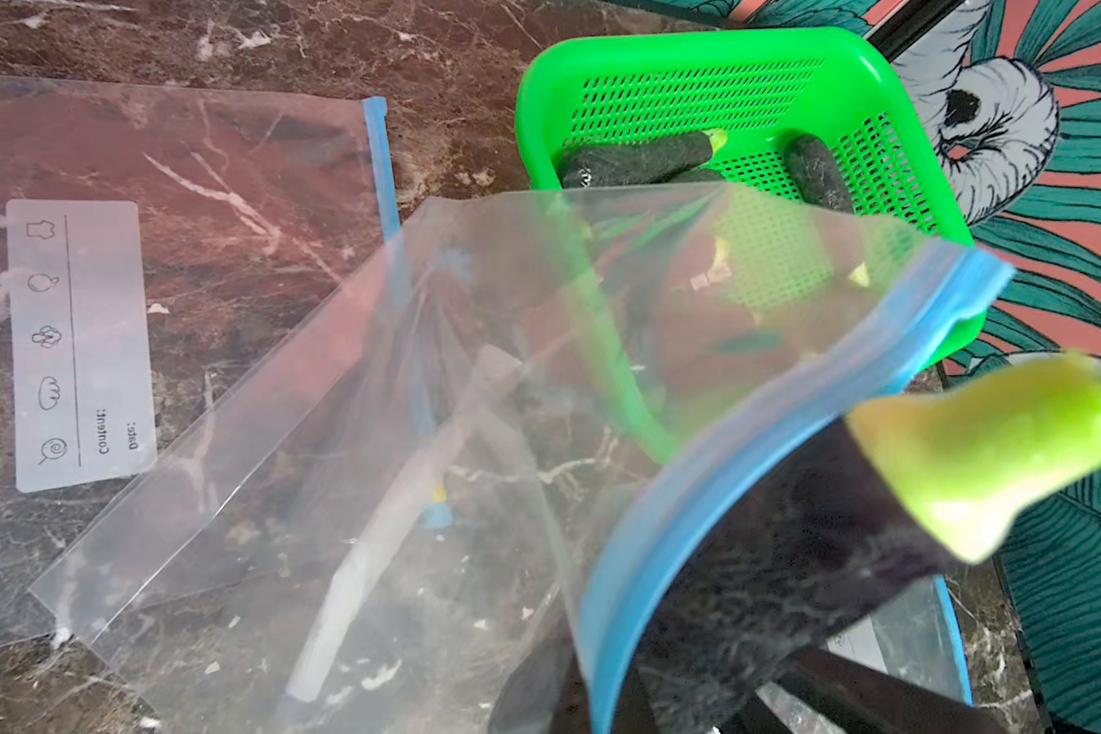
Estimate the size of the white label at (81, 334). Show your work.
Actual span ~ 13.8 cm
Opposite edges: (76, 201), (87, 481)
Apparent span = sqrt((87 - 76)**2 + (481 - 201)**2) = 280 px
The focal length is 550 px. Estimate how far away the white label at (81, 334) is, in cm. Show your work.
Distance = focal length * actual span / apparent span = 550 * 13.8 / 280 = 27.1 cm
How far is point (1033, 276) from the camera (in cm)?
56.3
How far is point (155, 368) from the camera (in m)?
0.29
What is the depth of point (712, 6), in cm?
58.3
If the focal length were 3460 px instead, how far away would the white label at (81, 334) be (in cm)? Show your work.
Distance = focal length * actual span / apparent span = 3460 * 13.8 / 280 = 170.5 cm
